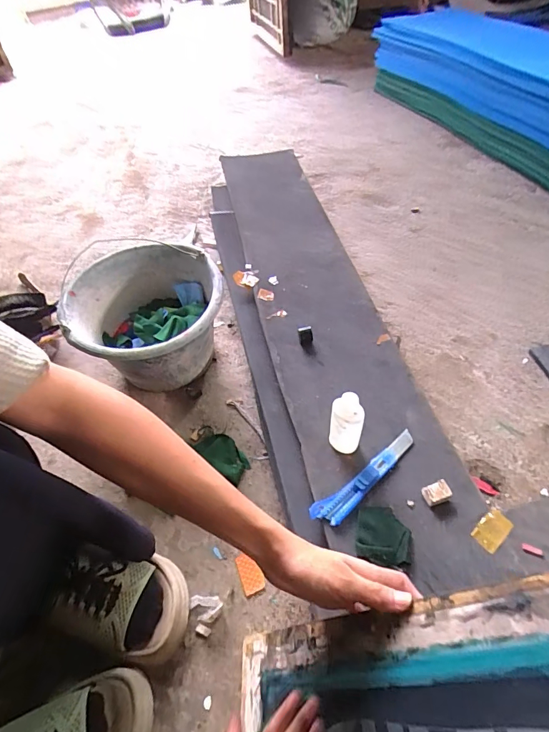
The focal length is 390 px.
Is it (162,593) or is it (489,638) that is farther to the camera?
(162,593)

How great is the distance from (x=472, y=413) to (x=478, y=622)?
1.296 ft

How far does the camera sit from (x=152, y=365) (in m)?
0.579

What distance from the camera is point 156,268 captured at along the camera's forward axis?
70.3cm

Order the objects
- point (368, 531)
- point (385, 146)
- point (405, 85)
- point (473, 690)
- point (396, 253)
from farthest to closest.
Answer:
point (405, 85), point (385, 146), point (396, 253), point (368, 531), point (473, 690)

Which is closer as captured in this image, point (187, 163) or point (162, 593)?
point (162, 593)

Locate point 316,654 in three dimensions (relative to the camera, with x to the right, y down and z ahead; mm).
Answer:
(37, 253, 346)

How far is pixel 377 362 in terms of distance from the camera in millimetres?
600

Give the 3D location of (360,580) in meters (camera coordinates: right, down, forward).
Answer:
(0.066, 0.166, 0.306)

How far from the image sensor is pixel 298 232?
861mm

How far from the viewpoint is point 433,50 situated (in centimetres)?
126.4

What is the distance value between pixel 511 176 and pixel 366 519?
1052mm

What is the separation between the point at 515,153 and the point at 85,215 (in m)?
1.166

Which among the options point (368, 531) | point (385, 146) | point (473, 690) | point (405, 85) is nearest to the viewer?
point (473, 690)

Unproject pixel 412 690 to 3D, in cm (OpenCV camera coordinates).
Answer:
(9.6, 22.6, 27.5)

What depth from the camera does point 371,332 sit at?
0.646 meters

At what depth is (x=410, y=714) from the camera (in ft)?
0.885

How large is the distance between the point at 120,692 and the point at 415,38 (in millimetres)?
1837

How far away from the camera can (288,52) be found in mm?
2116

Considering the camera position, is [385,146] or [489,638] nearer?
[489,638]

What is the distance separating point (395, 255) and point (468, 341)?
27.4 cm

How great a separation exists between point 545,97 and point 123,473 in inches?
49.33

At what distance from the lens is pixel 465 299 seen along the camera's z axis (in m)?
0.752
